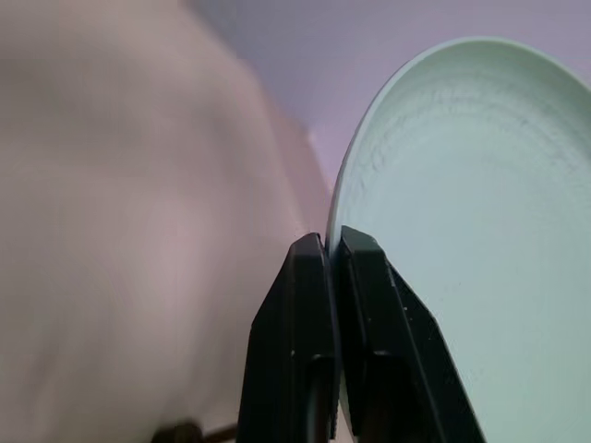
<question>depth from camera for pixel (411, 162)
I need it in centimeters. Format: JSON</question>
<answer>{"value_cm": 13.3}</answer>
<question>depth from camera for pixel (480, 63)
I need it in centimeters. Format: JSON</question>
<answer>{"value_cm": 13.9}</answer>
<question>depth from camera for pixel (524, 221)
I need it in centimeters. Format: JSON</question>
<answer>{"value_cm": 15.1}</answer>
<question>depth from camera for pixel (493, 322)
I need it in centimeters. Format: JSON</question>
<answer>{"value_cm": 13.0}</answer>
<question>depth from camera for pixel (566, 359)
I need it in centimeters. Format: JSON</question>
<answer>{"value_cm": 13.8}</answer>
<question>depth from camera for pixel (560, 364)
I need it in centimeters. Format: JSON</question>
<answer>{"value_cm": 13.6}</answer>
